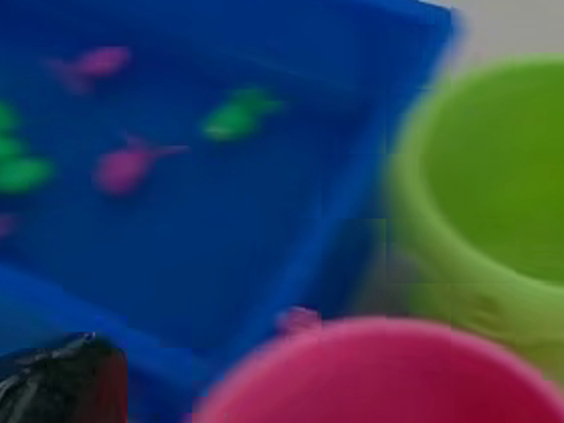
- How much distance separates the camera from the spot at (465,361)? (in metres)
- 0.215 m
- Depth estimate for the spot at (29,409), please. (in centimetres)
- 7.0 cm
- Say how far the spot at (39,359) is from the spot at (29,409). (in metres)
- 0.012 m
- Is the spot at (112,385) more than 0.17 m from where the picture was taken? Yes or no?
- no
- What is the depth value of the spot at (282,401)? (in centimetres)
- 22.1 cm
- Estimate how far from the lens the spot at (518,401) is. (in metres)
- 0.209 m
